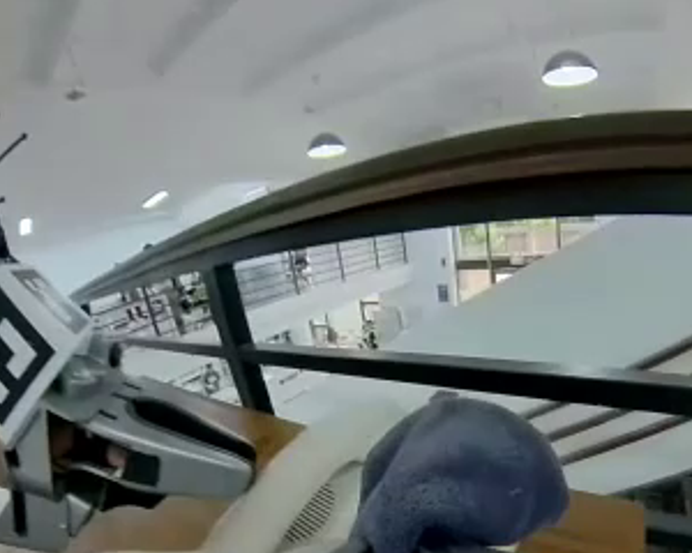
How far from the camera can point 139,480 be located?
0.162 m

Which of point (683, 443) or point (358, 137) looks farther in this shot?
point (358, 137)

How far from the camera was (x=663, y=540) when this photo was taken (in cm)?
20.8

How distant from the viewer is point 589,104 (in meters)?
5.922

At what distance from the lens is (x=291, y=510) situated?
17.5cm

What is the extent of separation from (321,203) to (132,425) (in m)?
0.294

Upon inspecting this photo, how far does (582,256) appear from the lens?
164.9 cm

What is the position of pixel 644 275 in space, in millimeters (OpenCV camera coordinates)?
(1469, -86, 1407)

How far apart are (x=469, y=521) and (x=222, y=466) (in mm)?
159

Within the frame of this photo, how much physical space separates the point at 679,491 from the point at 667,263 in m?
1.237

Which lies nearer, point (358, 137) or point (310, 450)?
point (310, 450)

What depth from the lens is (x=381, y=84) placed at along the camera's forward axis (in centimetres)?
593.2

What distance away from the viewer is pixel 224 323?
69.3 cm

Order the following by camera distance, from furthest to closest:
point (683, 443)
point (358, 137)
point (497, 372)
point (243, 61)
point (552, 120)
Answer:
point (358, 137)
point (243, 61)
point (683, 443)
point (497, 372)
point (552, 120)

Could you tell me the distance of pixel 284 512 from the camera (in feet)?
0.567

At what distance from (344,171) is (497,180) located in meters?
0.161

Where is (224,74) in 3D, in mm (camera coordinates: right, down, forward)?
(-1862, -3131, 5242)
